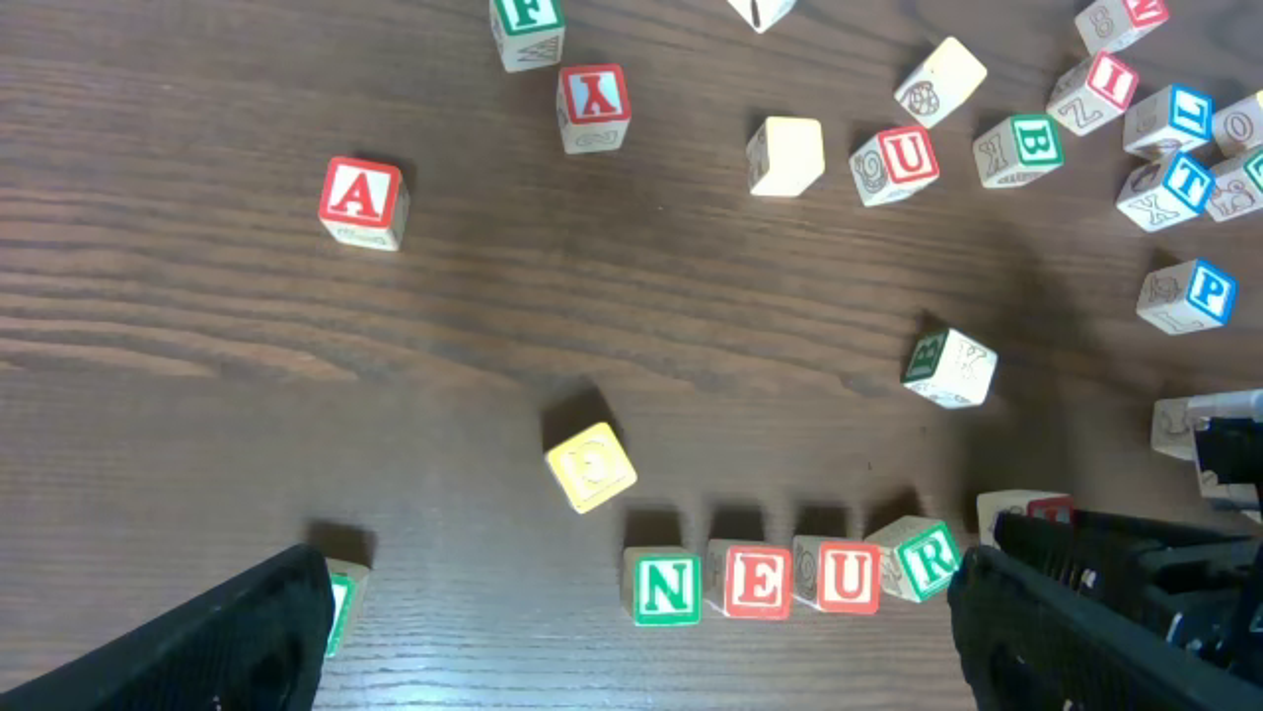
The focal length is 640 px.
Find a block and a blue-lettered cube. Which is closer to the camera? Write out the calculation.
Block: pixel (589, 463), depth ≈ 27.9 cm
Blue-lettered cube: pixel (1187, 303), depth ≈ 35.6 cm
Compare the depths: 27.9 < 35.6
Answer: block
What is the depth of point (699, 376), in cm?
32.6
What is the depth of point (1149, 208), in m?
0.38
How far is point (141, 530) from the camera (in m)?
0.27
